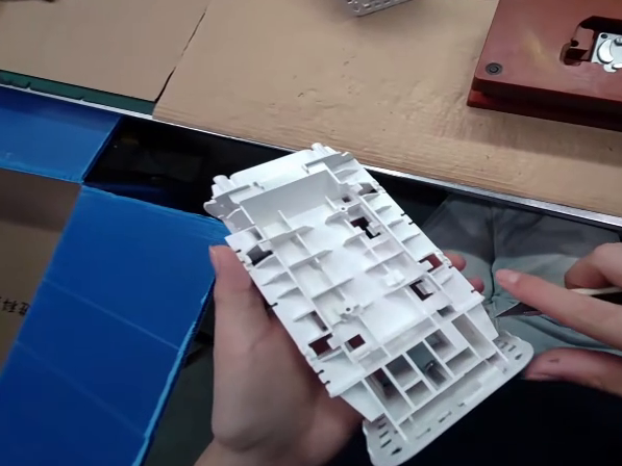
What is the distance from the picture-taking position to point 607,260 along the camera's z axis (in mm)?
116

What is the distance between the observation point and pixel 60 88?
402 millimetres

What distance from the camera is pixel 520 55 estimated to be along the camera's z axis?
18.8 cm

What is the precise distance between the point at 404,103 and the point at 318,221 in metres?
0.191

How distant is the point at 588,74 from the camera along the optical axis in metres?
0.170

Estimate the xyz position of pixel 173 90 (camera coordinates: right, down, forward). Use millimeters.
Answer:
(-132, -187, 356)

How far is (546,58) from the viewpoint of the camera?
180mm

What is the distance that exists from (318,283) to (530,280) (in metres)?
0.101

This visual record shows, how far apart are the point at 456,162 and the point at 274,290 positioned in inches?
7.97

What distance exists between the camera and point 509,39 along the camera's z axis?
189 mm

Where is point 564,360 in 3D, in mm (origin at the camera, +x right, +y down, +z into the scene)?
(104, 73, 131)

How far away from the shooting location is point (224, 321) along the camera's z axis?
0.175 m

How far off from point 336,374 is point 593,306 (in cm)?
11.2

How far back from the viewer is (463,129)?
265mm

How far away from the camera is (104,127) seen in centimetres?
43.8

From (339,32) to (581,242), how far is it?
0.380 m

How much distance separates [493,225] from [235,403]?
337mm

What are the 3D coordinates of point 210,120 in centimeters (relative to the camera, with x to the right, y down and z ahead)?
(-9.5, -14.6, 34.8)
